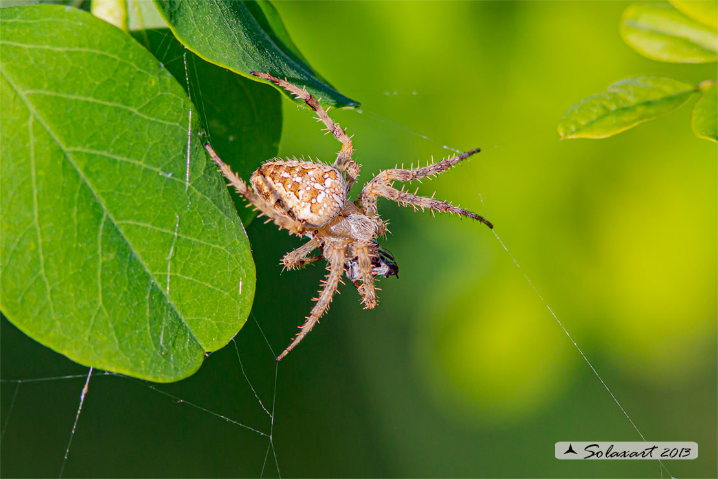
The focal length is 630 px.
Input: Would the spider at pixel (334, 211) make it through a 40mm-wide passage? (Y/N)
Output: Y.
Input: What's the z-distance of the spider at pixel (334, 211) from the camera? Answer in mm. Use a full sentence.
Output: The camera is separated from the spider at pixel (334, 211) by 64mm.
